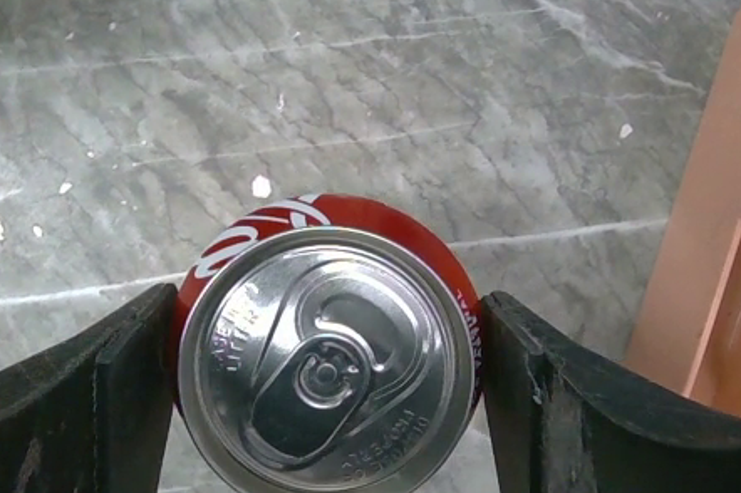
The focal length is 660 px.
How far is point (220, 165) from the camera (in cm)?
23.0
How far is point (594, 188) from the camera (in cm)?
23.5
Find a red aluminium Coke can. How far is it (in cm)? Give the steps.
Location: (326, 364)
Endpoints: (175, 356), (480, 356)
Size in the image = 480 - 175 = 305 px
Physical size ≈ 5.6 cm
Distance = focal length · physical size / size in the image = 660 · 5.6 / 305 = 12.1 cm
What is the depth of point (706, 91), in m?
0.236
